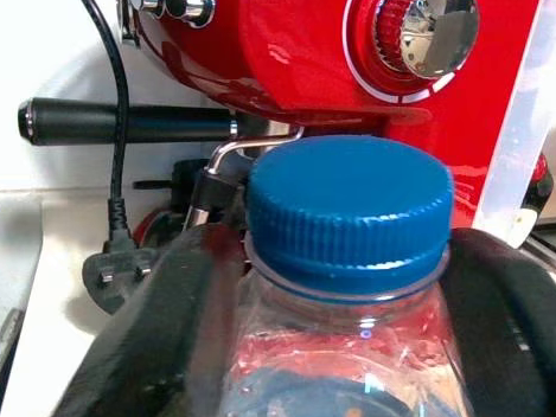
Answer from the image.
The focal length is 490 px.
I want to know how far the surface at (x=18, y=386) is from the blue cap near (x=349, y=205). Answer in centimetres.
Roughly 29.7 cm.
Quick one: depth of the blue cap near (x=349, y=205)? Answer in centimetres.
Approximately 6.6 cm.
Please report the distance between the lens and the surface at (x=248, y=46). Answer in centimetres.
18.7 cm.
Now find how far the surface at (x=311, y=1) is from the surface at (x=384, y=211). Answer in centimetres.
About 14.8 cm apart.
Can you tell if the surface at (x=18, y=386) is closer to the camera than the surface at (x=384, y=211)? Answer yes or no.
no
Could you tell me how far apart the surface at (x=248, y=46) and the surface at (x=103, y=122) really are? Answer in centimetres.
approx 14.4 cm
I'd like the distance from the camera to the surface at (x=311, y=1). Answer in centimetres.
It's about 18.8 cm away.
